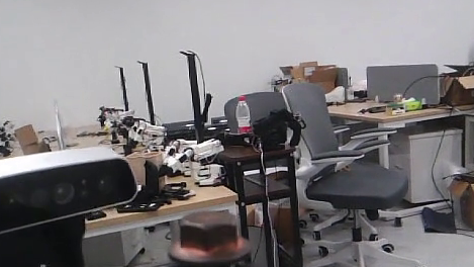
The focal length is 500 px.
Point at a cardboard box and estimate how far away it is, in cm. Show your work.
Pixel: (461, 90)
Opposite edges: (471, 76), (471, 104)
Size in pixels = 104 - 76 = 28 px
True size ≈ 20.2 cm
Depth = focal length * true size / size in pixels = 500 * 20.2 / 28 = 360.7 cm
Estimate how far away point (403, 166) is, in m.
3.557
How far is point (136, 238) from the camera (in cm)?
340.7
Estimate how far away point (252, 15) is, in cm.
475.0
